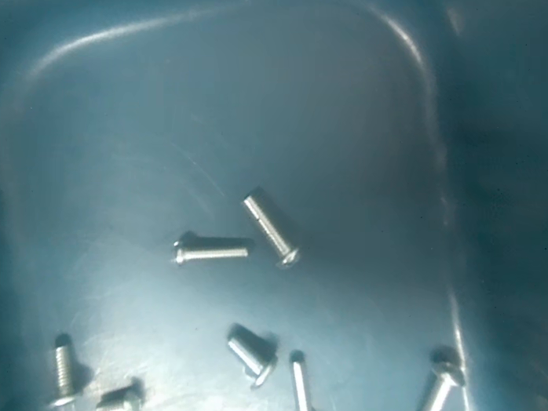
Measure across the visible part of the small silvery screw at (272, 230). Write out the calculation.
Actual span ~ 2.4 cm
Opposite edges: (251, 193), (292, 264)
Span in the image = sqrt((292 - 251)**2 + (264 - 193)**2) = 82 px
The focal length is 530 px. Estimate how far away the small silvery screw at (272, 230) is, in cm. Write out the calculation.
Distance = focal length * actual span / span in the image = 530 * 2.4 / 82 = 15.5 cm
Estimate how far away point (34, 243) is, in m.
0.167
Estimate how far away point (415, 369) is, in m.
0.167
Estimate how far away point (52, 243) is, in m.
0.167
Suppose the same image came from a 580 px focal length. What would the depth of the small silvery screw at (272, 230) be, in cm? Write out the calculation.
Distance = focal length * actual span / span in the image = 580 * 2.4 / 82 = 17.0 cm
